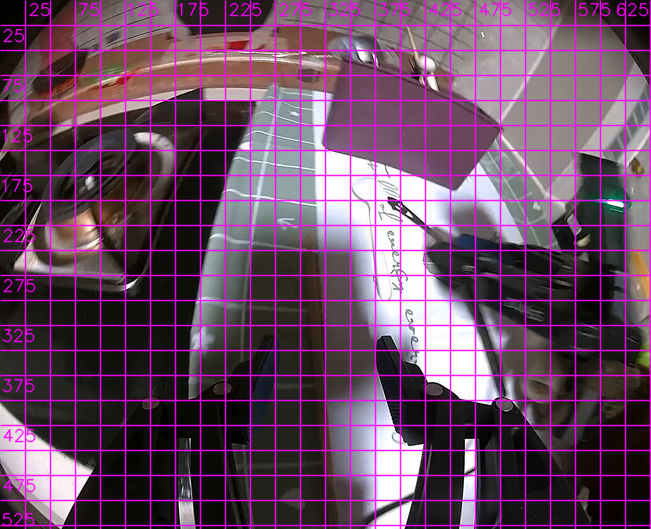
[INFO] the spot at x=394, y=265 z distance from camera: 19.5 centimetres
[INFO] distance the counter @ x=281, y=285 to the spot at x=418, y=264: 11.5 centimetres
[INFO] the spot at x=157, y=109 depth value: 15.8 centimetres
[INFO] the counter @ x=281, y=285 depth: 16.3 centimetres
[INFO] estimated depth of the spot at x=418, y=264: 20.2 centimetres
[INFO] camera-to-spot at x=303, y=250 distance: 18.0 centimetres
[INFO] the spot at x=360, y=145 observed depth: 24.0 centimetres
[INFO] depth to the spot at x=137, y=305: 12.8 centimetres
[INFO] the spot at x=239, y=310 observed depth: 14.5 centimetres
